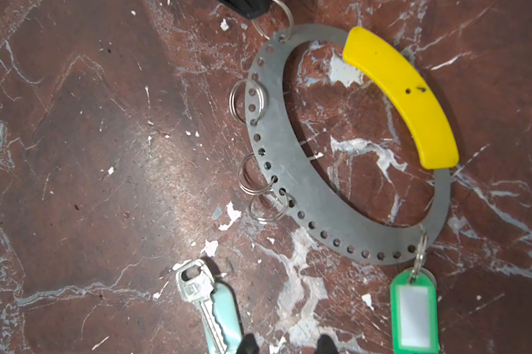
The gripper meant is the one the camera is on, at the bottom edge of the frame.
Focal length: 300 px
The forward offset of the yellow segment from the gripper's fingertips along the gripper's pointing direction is 4 inches.
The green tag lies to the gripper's right.
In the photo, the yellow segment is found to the right of the gripper.
